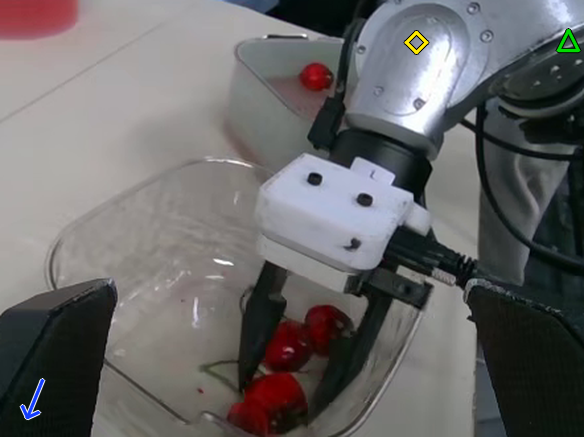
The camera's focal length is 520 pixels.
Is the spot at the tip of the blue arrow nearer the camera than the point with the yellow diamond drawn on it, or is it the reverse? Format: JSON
{"value": "spot at the tip of the blue arrow"}
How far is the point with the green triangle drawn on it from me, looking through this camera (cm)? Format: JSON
{"value_cm": 23.7}
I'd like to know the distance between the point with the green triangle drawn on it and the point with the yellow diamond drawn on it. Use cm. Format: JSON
{"value_cm": 6.4}
